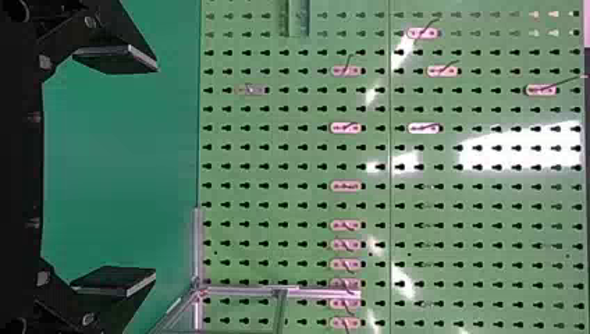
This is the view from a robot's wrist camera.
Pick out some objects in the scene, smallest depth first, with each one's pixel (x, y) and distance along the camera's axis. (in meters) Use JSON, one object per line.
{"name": "metal frame", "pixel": [198, 290], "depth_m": 0.734}
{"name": "green pegboard", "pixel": [400, 148], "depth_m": 0.777}

